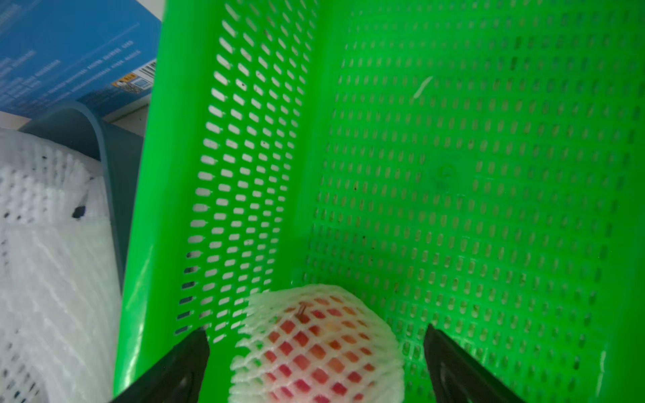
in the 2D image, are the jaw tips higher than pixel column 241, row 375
Yes.
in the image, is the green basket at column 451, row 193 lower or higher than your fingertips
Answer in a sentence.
In the image, the green basket at column 451, row 193 appears higher than the fingertips.
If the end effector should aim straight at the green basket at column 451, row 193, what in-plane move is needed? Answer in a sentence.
The horizontal and vertical correction to target the green basket at column 451, row 193 is 8.6 centimeters right and 3.1 centimeters up.
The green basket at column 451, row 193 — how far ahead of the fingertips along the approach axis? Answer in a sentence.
To be level with the green basket at column 451, row 193, the gripper must still advance 7.4 centimeters.
